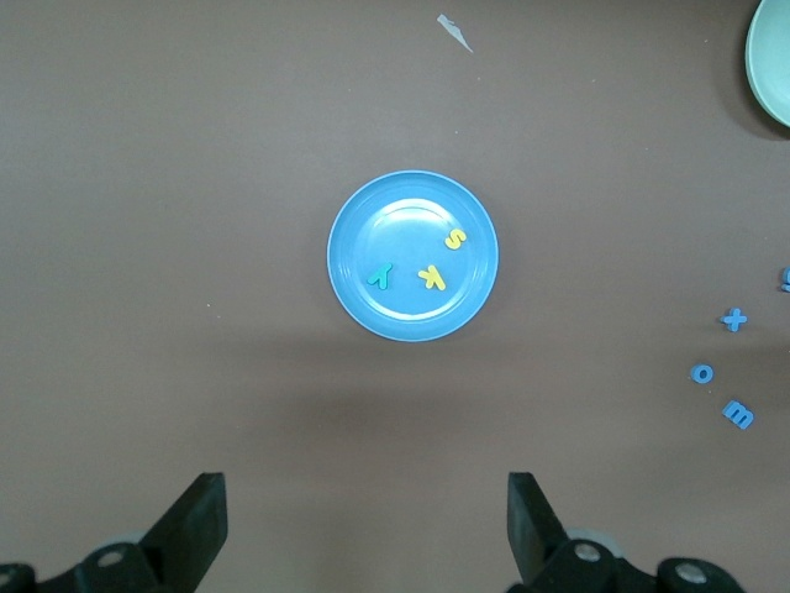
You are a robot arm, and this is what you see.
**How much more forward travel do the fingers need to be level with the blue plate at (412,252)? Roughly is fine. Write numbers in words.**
sixteen inches

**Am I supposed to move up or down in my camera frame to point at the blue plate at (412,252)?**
up

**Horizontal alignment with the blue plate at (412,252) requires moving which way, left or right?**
right

